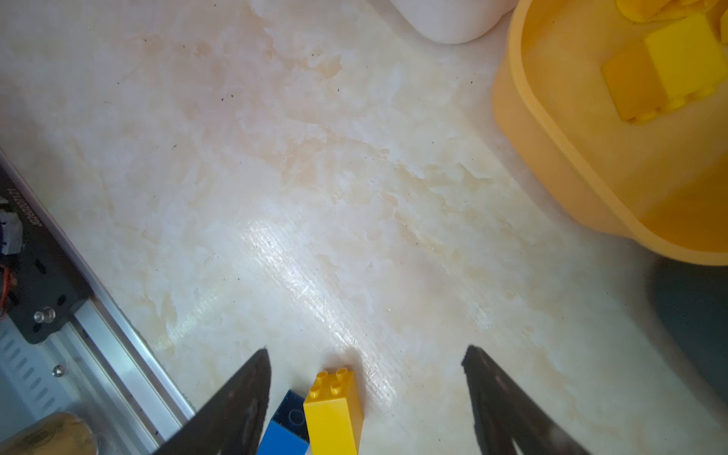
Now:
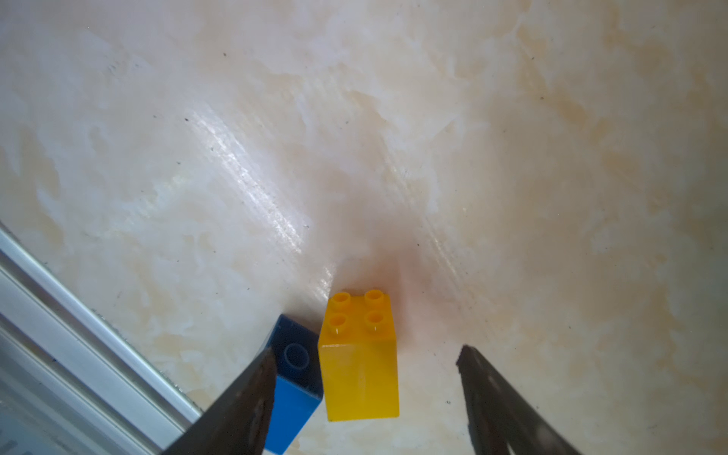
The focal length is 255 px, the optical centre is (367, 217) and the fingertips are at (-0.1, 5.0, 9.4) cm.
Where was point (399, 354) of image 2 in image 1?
[366, 417]
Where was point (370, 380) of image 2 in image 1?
[336, 428]
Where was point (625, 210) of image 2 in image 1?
[491, 299]
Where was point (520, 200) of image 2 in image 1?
[422, 301]
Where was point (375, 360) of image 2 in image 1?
[336, 413]
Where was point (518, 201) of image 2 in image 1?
[421, 301]
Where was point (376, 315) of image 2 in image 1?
[337, 383]
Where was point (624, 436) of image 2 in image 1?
out of view
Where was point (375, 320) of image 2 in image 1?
[336, 386]
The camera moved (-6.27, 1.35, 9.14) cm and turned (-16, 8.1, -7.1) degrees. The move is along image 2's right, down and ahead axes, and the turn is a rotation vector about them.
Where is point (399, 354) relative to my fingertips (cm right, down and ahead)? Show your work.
Match in image 1: (366, 417)
Lens distortion: small
With the camera's turn undone = (366, 417) rotated by (16, -8.1, 7.1) degrees = (315, 319)
Shift in x = 315 - 399 = -84 px
Pixels from centre = 315 - 367 = -52 px
Depth = (focal length * move right - pixels from centre * move ahead) / shift = (255 * (-6.27) - (-52) * 9.14) / (-84) = (-1598.85 - (-475.28)) / (-84) = -1123.57 / (-84) = 13.4 cm
Right of the camera: about 1.7 cm
Down from the camera: about 6.8 cm
From the fingertips = (right, down, depth) - fingertips = (1.7, 6.8, 13.4) - (-0.1, 5.0, 9.4) = (1.8, 1.8, 4.0) cm
Between the fingers? no
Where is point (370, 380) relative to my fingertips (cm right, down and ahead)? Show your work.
Match in image 1: (336, 428)
Lens distortion: small
With the camera's turn undone = (336, 428) rotated by (16, -8.1, 7.1) degrees = (288, 326)
Shift in x = 288 - 370 = -82 px
Pixels from centre = 288 - 367 = -79 px
Depth = (focal length * move right - pixels from centre * move ahead) / shift = (255 * (-6.27) - (-79) * 9.14) / (-82) = (-1598.85 - (-722.06)) / (-82) = -876.79 / (-82) = 10.7 cm
Right of the camera: about 0.1 cm
Down from the camera: about 6.4 cm
From the fingertips = (right, down, depth) - fingertips = (0.1, 6.4, 10.7) - (-0.1, 5.0, 9.4) = (0.2, 1.4, 1.3) cm
Between the fingers? maybe
